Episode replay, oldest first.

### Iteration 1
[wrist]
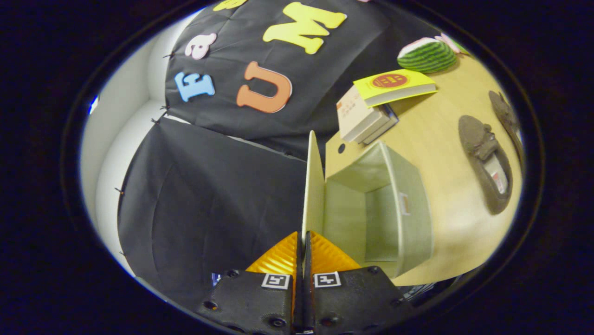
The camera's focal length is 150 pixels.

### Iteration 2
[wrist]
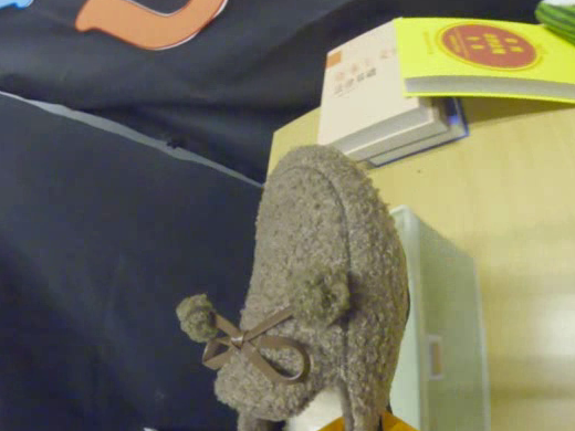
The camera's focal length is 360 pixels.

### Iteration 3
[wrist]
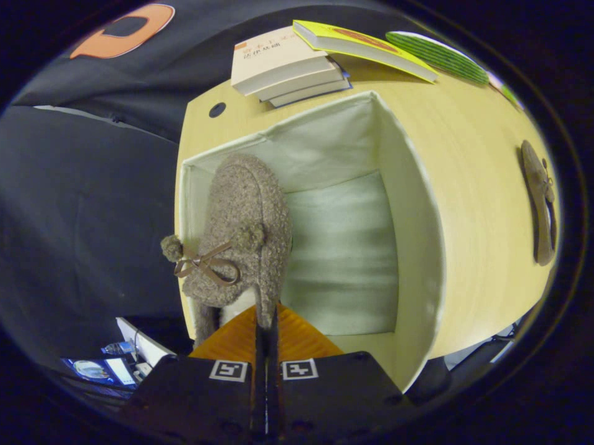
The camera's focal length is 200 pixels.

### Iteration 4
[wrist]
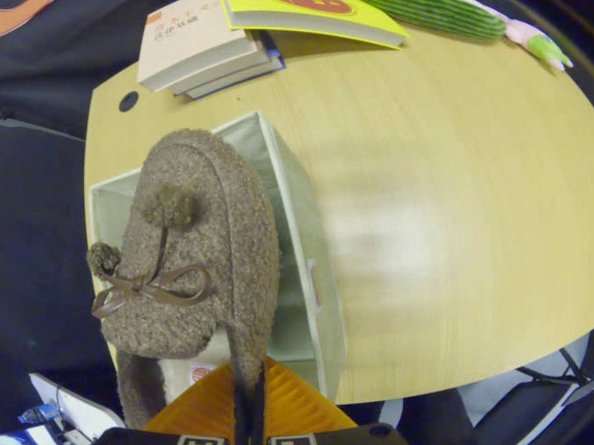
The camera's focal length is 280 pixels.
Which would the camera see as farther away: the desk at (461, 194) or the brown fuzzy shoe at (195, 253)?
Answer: desk
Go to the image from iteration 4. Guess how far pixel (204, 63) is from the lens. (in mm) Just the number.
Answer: 299
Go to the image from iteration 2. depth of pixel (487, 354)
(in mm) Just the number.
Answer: 331
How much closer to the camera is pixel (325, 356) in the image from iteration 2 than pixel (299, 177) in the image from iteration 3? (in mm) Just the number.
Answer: 130
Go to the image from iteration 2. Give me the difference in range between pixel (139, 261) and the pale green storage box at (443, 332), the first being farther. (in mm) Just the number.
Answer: 668
